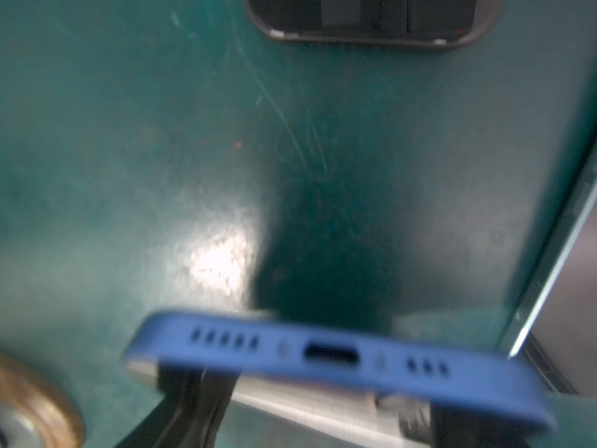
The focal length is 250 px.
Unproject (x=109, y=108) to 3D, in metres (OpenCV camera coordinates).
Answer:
(-0.065, -0.037, 0.089)

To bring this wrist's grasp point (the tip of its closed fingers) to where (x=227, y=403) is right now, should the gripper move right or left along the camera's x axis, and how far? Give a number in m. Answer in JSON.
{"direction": "left", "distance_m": 0.034}

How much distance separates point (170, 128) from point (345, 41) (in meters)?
0.065

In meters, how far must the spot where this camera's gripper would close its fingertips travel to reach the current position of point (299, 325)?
0.022

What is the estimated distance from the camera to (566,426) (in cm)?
12.6

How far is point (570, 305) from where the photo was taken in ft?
0.327

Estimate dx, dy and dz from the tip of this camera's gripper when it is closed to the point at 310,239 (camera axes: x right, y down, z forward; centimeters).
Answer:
(0.0, -4.4, 0.6)

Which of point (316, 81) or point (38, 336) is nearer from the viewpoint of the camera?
point (316, 81)

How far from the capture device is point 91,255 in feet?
0.360

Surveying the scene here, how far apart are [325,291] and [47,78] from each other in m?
0.122

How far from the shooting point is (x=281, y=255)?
0.104m

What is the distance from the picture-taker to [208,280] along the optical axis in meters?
0.111

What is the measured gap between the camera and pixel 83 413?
145 mm

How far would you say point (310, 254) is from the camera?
0.338 ft

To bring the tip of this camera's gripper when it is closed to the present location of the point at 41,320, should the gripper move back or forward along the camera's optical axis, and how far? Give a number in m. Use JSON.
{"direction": "forward", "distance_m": 0.028}

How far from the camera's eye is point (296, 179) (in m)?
0.093

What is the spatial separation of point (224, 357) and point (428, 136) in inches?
3.56

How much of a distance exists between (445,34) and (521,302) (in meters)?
0.105

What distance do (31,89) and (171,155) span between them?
0.049m

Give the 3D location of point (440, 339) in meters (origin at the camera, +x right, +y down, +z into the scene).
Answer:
(0.066, 0.050, 0.114)

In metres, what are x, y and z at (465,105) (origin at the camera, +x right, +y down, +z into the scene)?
(0.056, -0.037, 0.081)

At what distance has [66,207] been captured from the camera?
103mm

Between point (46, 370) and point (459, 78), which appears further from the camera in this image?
point (46, 370)

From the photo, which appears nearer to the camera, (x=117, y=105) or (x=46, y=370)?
(x=117, y=105)

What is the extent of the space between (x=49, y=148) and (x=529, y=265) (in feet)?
0.624
